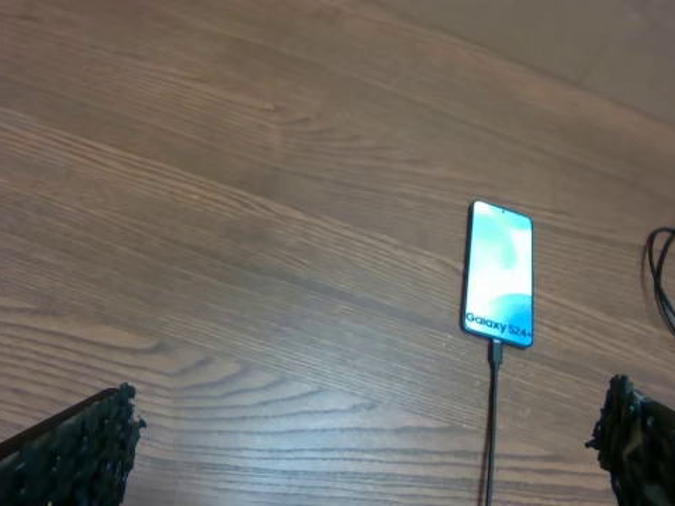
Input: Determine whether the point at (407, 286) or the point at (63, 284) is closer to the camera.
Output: the point at (63, 284)
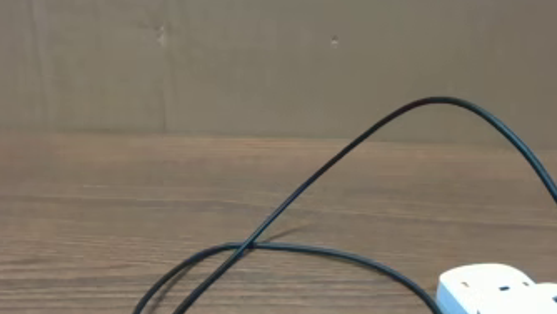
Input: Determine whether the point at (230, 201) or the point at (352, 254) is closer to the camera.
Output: the point at (352, 254)
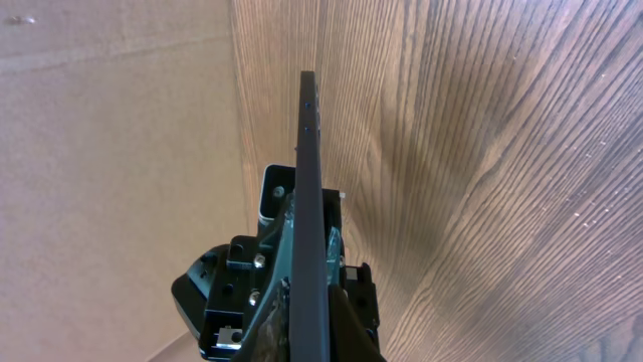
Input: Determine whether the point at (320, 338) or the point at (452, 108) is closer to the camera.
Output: the point at (320, 338)
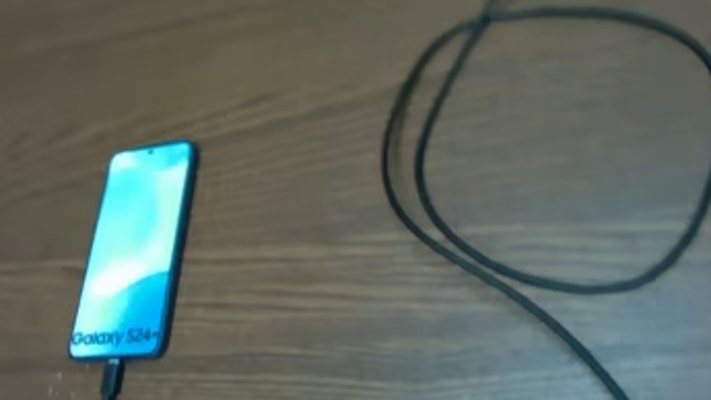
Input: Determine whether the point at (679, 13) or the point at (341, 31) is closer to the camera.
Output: the point at (679, 13)
